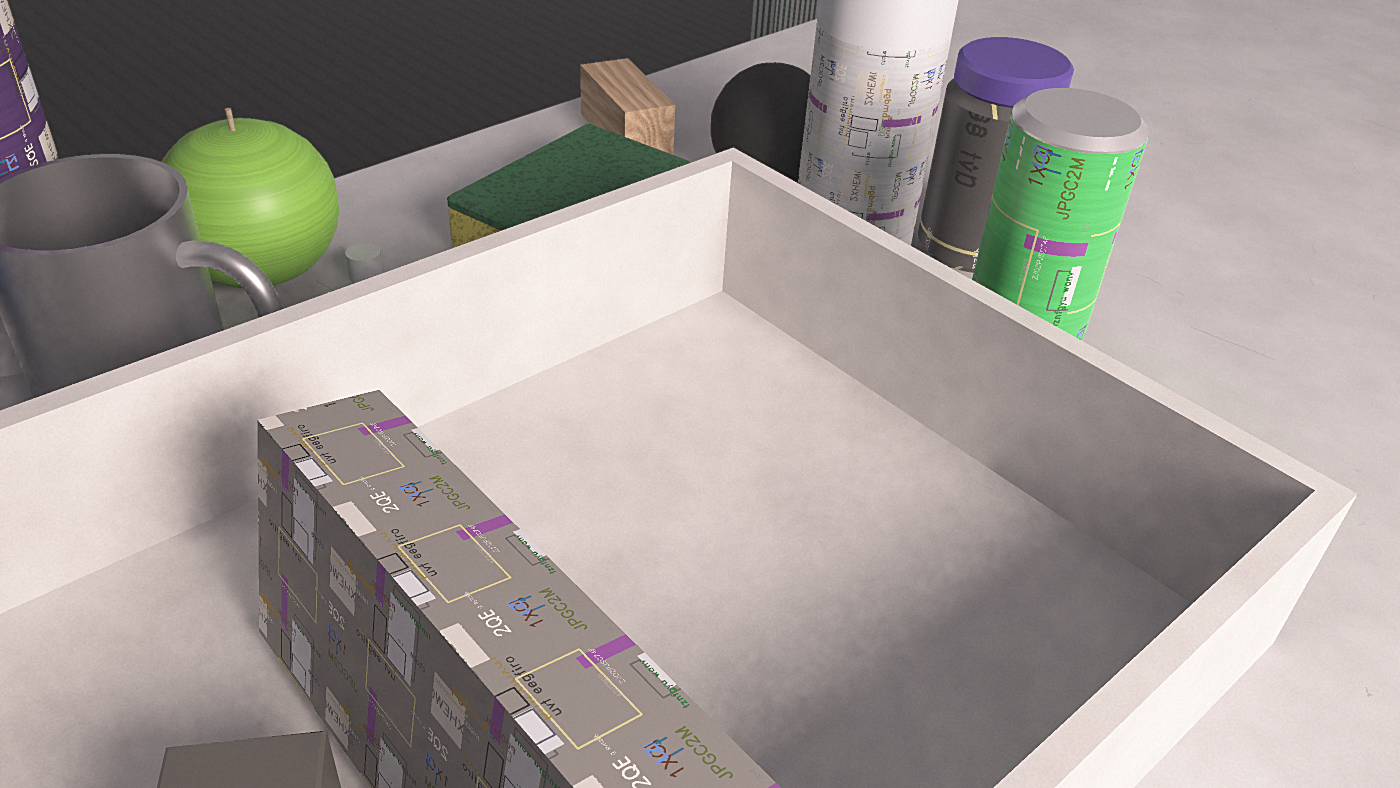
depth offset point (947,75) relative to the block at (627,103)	0.141 meters
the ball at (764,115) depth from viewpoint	0.615 meters
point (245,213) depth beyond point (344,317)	0.083 meters
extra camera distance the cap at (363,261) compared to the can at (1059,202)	0.111 meters
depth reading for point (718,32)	3.027 meters
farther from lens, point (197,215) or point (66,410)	point (197,215)
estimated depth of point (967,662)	0.398 meters
